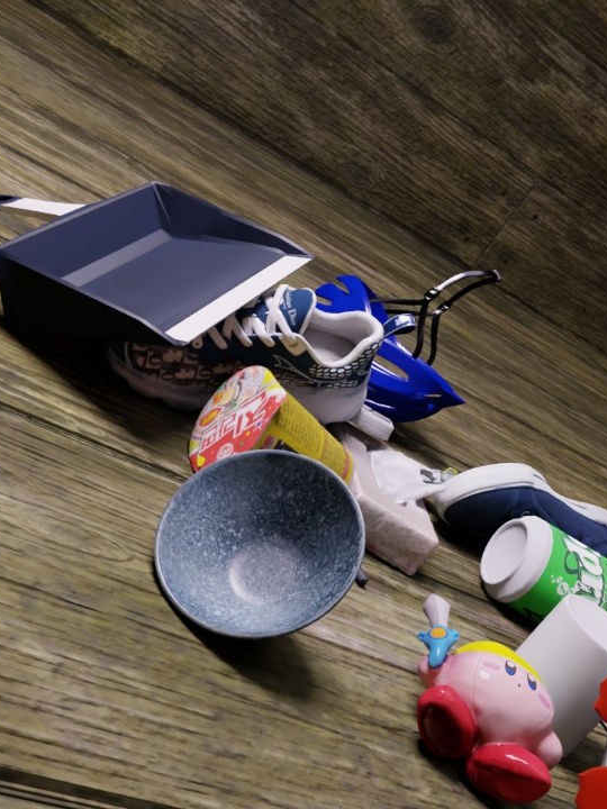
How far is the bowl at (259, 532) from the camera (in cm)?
68.0
